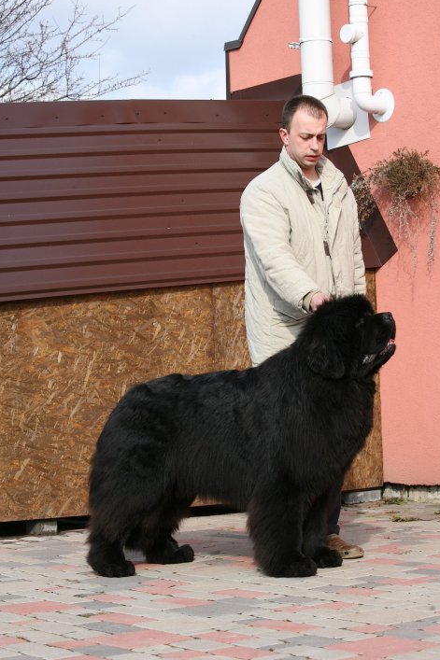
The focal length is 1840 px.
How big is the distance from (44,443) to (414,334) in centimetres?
318

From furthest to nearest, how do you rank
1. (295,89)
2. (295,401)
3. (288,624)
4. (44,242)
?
(295,89) → (44,242) → (295,401) → (288,624)

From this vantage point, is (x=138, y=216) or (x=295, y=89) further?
(x=295, y=89)

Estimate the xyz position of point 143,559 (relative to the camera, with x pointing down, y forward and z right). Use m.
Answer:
(1.24, 9.90, -0.41)

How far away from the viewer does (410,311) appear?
44.7 ft

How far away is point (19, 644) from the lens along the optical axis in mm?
6537

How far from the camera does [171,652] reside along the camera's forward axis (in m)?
6.15

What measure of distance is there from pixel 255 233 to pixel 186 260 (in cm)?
344

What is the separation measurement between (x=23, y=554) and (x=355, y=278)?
251cm

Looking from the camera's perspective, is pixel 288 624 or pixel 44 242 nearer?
pixel 288 624

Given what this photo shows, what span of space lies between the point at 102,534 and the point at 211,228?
4.20 metres

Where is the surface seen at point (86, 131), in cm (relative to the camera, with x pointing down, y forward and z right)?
(-135, 1243, -90)

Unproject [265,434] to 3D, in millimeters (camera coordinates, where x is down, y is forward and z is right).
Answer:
(493, 8636, 216)

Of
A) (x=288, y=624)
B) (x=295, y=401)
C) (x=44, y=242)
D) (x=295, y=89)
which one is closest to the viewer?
(x=288, y=624)

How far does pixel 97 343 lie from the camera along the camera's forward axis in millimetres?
12147

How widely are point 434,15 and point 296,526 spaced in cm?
588

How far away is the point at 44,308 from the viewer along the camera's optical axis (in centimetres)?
1190

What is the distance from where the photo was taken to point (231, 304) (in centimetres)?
1294

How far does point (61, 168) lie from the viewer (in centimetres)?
1219

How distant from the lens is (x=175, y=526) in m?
9.58

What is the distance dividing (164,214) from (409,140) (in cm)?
216

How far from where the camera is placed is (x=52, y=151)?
12.2 m

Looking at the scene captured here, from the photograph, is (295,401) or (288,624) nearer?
(288,624)
